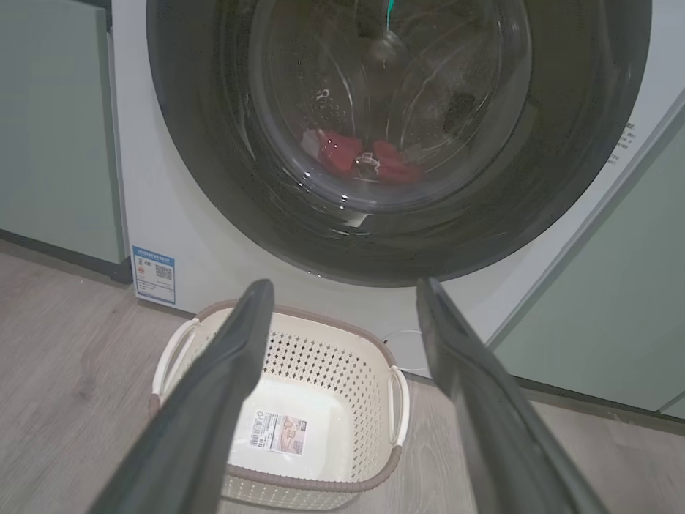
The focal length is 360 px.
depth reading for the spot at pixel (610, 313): 22.2 inches
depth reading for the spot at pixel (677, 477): 27.4 inches
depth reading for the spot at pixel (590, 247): 19.6 inches
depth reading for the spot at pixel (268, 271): 22.8 inches
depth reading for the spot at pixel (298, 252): 19.7 inches
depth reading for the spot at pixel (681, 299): 21.0 inches
